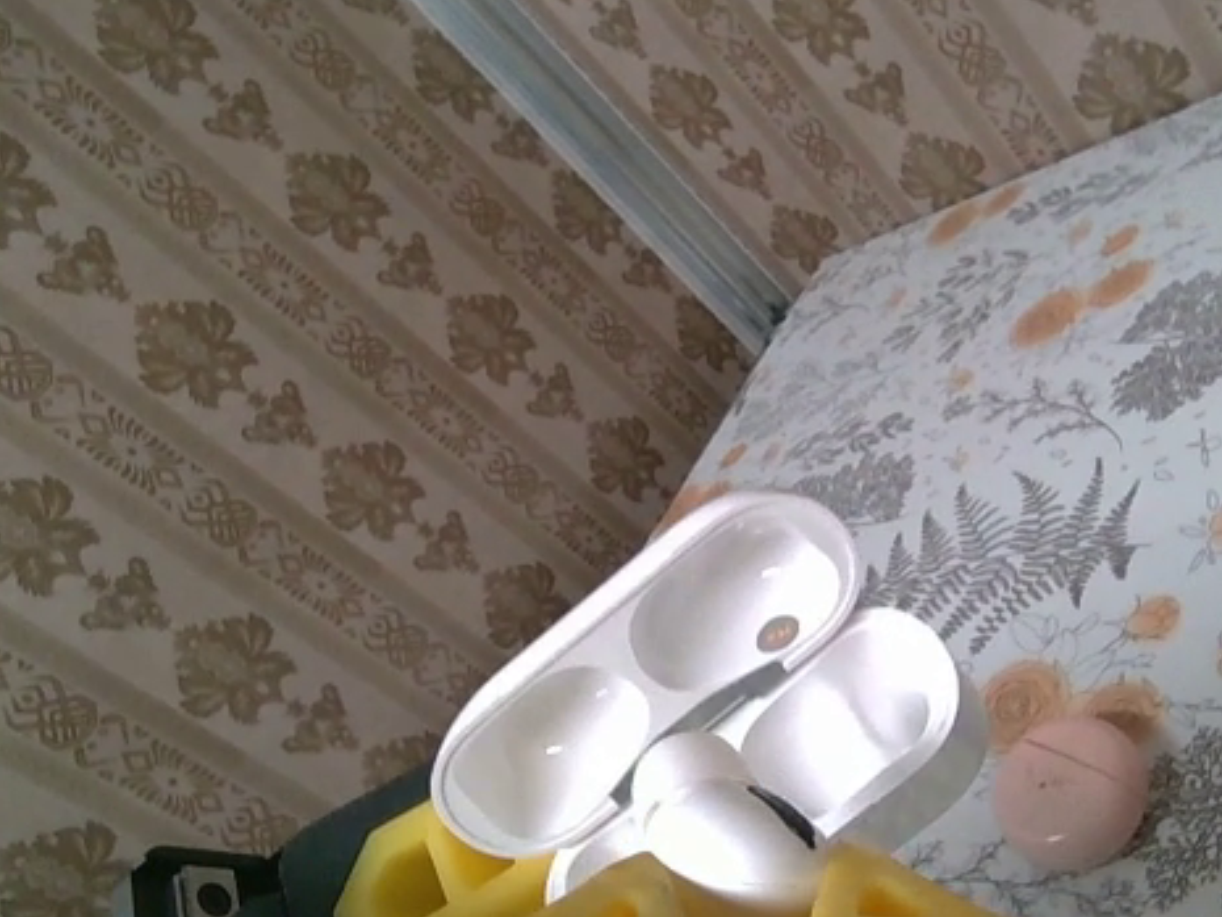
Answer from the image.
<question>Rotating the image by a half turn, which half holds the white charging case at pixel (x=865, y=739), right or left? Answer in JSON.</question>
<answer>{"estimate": "left"}</answer>
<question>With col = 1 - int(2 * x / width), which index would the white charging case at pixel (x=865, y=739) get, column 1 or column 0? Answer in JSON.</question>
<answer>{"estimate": "column 0"}</answer>
